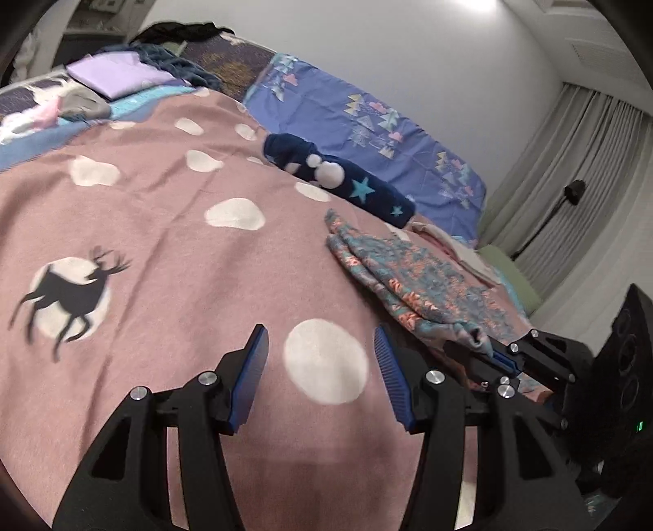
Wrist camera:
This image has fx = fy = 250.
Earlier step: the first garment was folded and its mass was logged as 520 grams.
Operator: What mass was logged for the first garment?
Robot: The logged mass was 520 grams.
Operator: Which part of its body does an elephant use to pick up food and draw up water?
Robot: Its trunk
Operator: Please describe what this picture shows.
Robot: Two black robotic grippers are positioned over a bed covered with a pink, white-spotted blanket, on which several folded or rolled fabric items lie, with grey curtains in the background.
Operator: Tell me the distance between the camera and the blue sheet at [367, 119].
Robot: about 1.054 metres
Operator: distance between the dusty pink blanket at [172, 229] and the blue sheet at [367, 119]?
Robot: about 1.140 metres
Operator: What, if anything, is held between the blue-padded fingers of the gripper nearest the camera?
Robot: Nothing is held between those fingers.
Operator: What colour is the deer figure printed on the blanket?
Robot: The deer figure is black.
